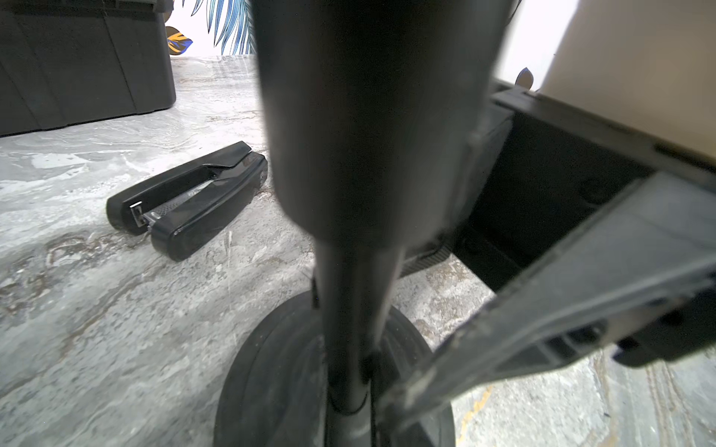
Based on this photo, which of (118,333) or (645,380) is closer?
(118,333)

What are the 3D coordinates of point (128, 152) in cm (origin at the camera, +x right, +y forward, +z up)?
(-19.9, 22.2, 4.9)

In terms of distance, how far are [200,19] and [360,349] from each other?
57.9 cm

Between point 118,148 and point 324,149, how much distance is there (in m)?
0.282

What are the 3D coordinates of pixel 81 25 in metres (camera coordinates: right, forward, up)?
(-0.216, 0.197, 0.138)

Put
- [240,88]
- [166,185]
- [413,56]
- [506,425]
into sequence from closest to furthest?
[413,56] < [506,425] < [166,185] < [240,88]

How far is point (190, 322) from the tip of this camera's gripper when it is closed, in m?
0.100

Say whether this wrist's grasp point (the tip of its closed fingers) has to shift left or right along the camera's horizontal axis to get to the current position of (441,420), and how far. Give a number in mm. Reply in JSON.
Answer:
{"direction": "right", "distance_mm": 45}

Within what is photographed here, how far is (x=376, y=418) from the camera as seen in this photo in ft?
0.198

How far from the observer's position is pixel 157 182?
165 millimetres

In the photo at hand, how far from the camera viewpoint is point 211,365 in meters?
0.127

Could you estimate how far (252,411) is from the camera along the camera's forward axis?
0.113 meters

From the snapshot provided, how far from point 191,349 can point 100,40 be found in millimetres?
254

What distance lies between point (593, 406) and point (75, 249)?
1.080ft

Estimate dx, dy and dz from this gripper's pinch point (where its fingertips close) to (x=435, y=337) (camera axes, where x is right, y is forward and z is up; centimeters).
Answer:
(5.4, 6.7, -2.6)

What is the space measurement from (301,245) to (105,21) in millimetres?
240

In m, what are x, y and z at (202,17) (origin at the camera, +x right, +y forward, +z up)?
(-0.266, 0.441, 0.321)

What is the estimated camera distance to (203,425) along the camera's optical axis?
11.0 cm

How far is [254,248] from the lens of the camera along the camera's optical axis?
181mm

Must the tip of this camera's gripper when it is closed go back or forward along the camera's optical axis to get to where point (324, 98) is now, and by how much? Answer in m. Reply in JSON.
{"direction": "back", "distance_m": 0.063}

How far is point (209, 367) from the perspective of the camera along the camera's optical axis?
126 mm

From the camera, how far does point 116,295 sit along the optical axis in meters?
0.139

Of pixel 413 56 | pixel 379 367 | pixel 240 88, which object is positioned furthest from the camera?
pixel 240 88

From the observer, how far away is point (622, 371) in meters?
0.174

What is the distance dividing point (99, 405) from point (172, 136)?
22.3cm

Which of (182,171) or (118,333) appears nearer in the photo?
(118,333)
